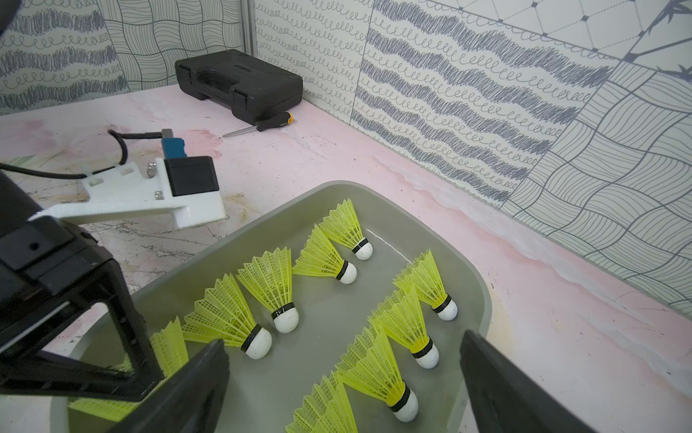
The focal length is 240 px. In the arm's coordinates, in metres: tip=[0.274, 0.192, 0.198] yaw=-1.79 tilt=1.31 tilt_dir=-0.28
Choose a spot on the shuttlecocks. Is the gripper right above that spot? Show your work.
Shuttlecocks: at (270, 279)
Spot straight below the gripper: below the picture
Offset right in the picture ≈ -0.053 m
Offset up in the picture ≈ 0.110 m
Picture right, in the arm's axes = (cos(yaw), sin(yaw)) = (cos(-1.79), sin(-1.79)) = (-0.217, -0.976)
Picture up, in the arm's axes = (-sin(yaw), cos(yaw)) = (0.976, -0.217)
Move = offset right × picture right + offset up × picture up = -0.053 × (-0.217, -0.976) + 0.110 × (0.976, -0.217) = (0.119, 0.028) m
New position = tip + move = (0.274, 0.192) + (0.119, 0.028) = (0.393, 0.220) m
Distance to move = √(0.119² + 0.028²) = 0.122 m
Lined up (within 0.02 m)? 0.122 ≥ 0.02, so no
